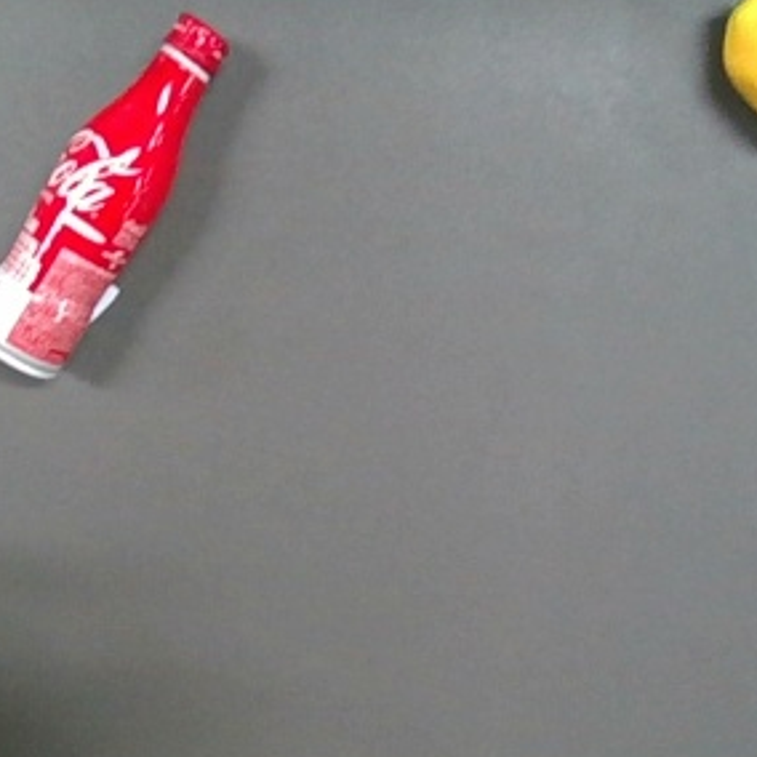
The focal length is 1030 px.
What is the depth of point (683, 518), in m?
0.573
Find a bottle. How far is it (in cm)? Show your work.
Pixel: (102, 198)
Opposite edges: (8, 361), (204, 25)
Size in pixels = sqrt((204 - 8)^2 + (361 - 25)^2) = 389 px
Real size ≈ 18.4 cm
Distance from the camera = focal length * real size / size in pixels = 1030 * 18.4 / 389 = 48.7 cm
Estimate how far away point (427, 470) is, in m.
0.567
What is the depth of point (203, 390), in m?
0.558
